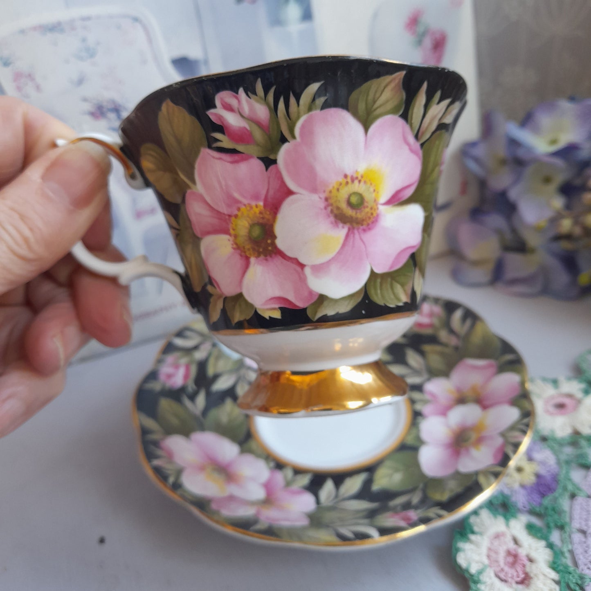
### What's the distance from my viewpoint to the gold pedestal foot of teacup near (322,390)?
18.5 cm

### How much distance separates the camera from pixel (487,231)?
30.0 cm

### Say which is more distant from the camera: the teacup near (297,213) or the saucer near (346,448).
The saucer

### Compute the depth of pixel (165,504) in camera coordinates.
19.9 cm

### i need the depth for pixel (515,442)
19.1 cm

